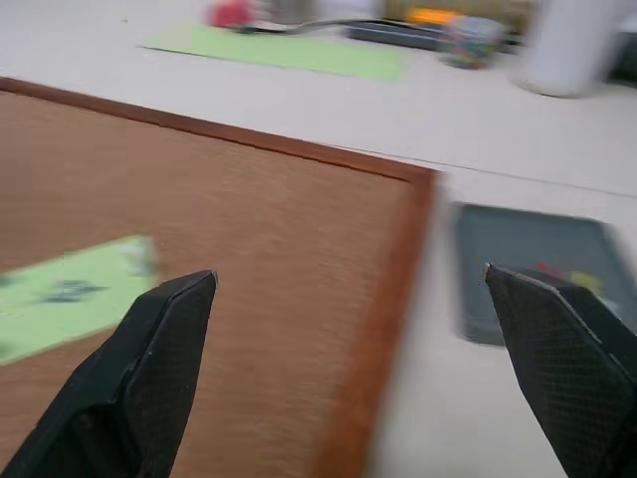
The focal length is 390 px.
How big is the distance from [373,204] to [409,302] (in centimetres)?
6.7

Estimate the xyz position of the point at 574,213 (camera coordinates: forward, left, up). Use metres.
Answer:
(0.246, -0.168, 0.018)

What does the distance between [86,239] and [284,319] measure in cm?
11.4

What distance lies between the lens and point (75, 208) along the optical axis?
21.5 centimetres

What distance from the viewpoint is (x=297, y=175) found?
246 mm

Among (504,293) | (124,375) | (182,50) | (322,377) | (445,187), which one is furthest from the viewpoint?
(182,50)

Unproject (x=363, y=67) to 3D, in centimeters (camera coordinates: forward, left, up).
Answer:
(41.3, -5.5, 18.6)

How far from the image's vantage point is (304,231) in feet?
0.683

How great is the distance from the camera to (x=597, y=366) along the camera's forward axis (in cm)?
6.2

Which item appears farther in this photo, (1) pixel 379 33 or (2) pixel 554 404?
(1) pixel 379 33

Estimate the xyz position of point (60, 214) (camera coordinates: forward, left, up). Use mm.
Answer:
(211, 138, 15)

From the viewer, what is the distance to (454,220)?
0.738 ft

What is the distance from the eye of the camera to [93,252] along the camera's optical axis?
0.629 feet

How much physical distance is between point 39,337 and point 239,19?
0.476 meters

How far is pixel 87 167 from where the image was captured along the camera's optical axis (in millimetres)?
244

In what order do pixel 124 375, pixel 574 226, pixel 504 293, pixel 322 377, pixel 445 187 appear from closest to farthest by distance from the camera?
pixel 124 375 < pixel 504 293 < pixel 322 377 < pixel 574 226 < pixel 445 187

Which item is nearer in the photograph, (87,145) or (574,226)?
(574,226)

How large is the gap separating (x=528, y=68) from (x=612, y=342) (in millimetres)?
414

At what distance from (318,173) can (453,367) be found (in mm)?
141

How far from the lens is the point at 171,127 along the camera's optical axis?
283mm

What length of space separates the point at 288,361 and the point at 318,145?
16.2cm

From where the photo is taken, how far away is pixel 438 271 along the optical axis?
201 millimetres
